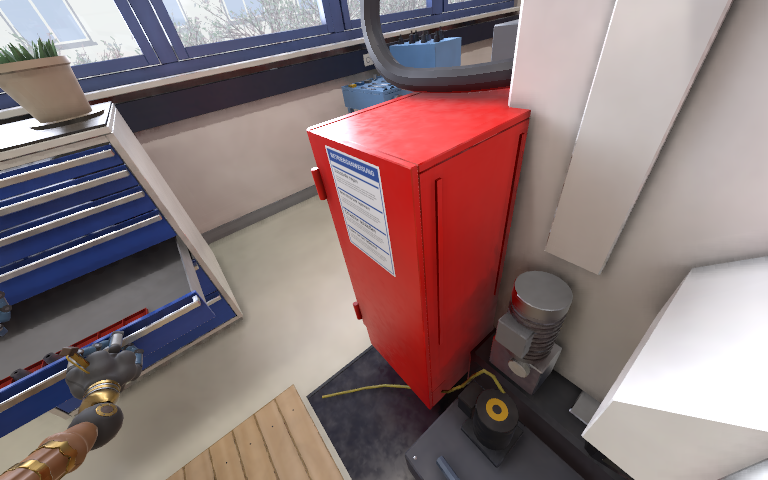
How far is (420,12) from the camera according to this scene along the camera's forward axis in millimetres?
2468

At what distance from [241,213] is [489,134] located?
215.1 cm

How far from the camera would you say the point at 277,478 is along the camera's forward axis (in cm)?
96.1

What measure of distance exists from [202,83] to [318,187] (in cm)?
159.2

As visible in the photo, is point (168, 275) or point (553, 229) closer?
point (553, 229)

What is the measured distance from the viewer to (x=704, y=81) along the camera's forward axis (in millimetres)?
380

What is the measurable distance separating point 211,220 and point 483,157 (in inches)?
84.82

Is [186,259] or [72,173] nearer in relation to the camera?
[72,173]

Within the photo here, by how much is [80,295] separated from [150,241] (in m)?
0.36

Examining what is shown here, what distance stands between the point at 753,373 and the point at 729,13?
0.41m

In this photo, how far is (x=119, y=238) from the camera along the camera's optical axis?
1034 mm

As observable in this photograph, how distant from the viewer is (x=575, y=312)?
716 millimetres

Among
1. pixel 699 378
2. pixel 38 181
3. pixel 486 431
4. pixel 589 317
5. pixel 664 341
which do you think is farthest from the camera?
pixel 38 181

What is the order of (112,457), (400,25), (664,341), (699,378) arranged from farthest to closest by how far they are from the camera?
(400,25), (112,457), (664,341), (699,378)

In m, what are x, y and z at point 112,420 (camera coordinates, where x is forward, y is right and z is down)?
(0.566, -0.544, 0.362)

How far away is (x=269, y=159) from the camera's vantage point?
2179 mm

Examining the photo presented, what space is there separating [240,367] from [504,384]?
3.715 feet

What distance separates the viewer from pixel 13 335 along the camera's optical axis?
0.99 metres

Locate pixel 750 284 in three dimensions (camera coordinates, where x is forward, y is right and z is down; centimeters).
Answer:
(38.2, 49.5, 6.0)

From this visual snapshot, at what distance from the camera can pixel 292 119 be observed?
2160 millimetres

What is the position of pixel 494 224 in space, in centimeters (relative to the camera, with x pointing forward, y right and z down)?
(68.4, 26.8, -3.8)

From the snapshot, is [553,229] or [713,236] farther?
[553,229]

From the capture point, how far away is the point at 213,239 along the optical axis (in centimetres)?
216.1
